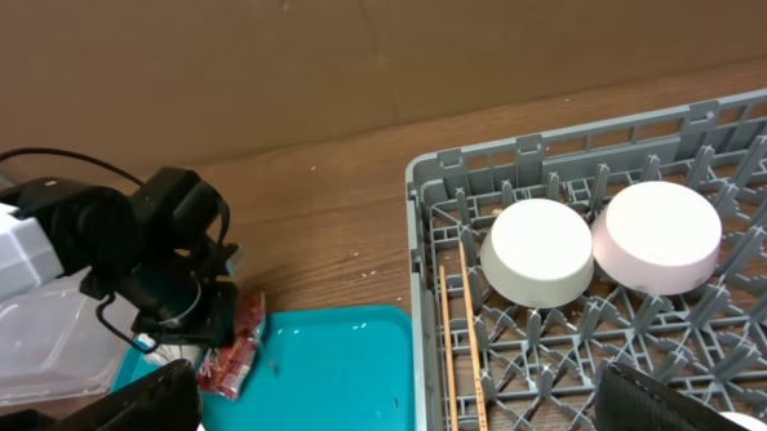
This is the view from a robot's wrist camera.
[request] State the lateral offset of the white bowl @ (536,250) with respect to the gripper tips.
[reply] 13.6 cm to the right to line up with the white bowl @ (536,250).
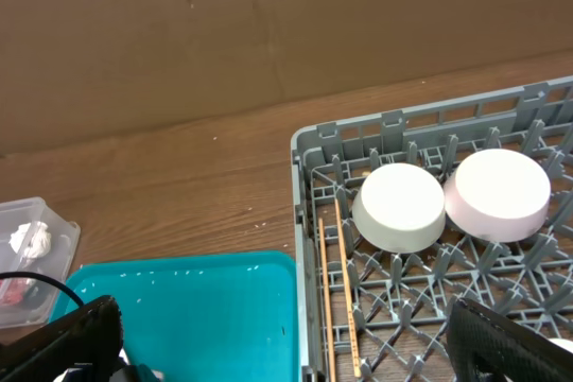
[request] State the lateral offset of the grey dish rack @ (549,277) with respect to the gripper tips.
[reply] 30.9 cm to the right to line up with the grey dish rack.
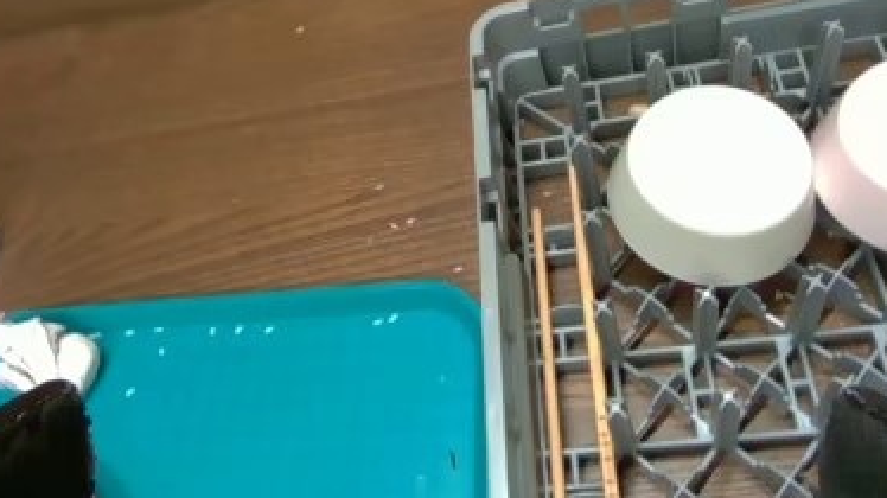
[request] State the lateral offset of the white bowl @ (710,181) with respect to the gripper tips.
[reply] 13.6 cm to the right to line up with the white bowl @ (710,181).
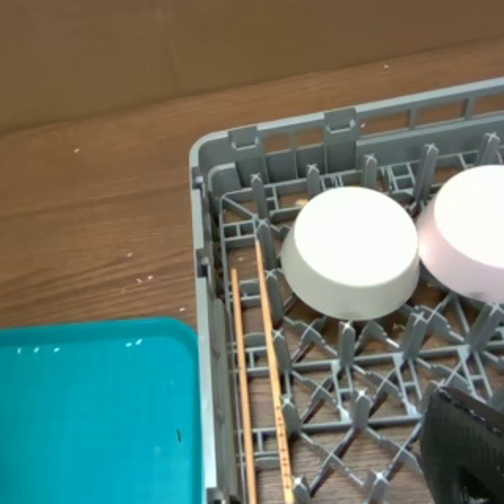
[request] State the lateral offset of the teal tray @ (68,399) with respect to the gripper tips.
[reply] 11.1 cm to the left to line up with the teal tray.
